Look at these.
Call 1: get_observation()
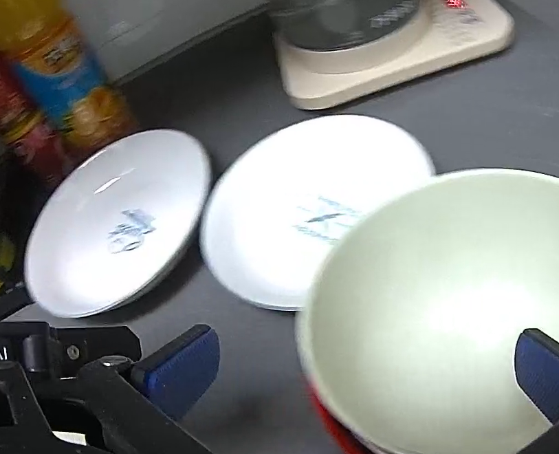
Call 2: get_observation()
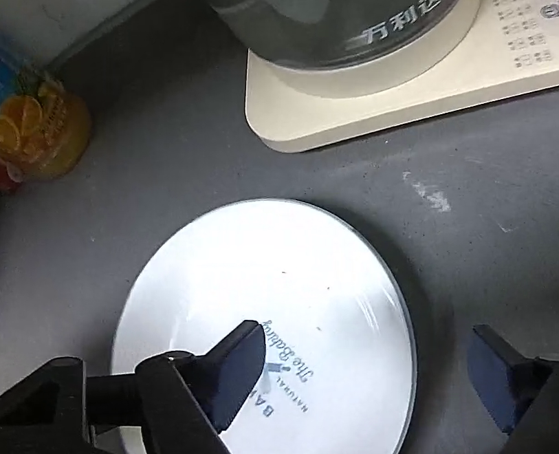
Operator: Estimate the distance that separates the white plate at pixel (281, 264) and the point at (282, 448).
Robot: 94mm
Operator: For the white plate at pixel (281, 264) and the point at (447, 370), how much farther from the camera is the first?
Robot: 46mm
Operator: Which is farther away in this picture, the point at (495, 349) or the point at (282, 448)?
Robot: the point at (282, 448)
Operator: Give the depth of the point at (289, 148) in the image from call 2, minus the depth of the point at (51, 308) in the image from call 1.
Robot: -107mm
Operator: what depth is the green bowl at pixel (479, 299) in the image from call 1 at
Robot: 246mm
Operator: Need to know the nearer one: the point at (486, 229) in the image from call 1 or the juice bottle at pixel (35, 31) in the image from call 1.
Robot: the point at (486, 229) in the image from call 1
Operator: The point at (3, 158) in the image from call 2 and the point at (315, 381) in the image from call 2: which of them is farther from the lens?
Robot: the point at (3, 158) in the image from call 2
